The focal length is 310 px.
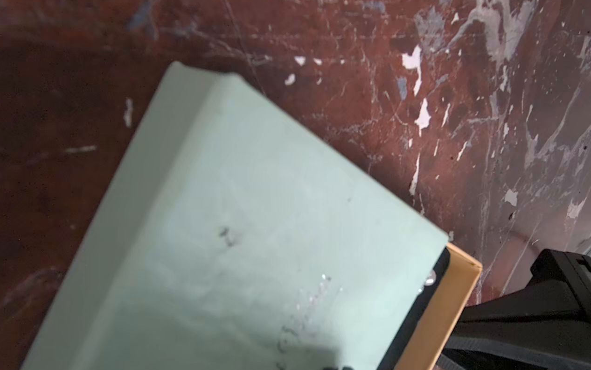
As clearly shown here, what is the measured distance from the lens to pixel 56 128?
73mm

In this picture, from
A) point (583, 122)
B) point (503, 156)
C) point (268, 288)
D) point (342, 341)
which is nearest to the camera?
point (268, 288)

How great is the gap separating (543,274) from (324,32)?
174mm

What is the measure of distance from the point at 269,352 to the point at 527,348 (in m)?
0.125

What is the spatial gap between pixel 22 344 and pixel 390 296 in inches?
3.73

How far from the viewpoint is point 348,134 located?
0.372 ft

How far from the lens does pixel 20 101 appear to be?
0.069 meters

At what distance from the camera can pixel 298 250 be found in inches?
2.69

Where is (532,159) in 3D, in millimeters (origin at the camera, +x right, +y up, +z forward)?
(173, 17, 209)

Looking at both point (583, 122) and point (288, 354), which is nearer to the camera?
point (288, 354)

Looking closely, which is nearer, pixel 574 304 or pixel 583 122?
pixel 574 304

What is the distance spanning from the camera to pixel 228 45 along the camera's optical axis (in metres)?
0.085

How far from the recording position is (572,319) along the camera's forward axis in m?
0.131

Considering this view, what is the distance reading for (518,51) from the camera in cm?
15.8

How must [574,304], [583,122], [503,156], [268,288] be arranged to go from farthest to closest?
[583,122] > [503,156] > [574,304] > [268,288]

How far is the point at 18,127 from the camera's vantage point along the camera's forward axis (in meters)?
0.070

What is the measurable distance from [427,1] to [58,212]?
0.419ft

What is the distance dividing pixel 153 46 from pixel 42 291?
59 mm

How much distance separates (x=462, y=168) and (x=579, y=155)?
8.16 inches

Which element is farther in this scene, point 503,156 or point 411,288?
point 503,156

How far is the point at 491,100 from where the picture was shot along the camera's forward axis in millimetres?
157

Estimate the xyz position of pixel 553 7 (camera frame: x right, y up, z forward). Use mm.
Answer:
(145, 93, 163)

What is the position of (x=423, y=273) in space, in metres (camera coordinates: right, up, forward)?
(0.044, -0.029, 0.102)
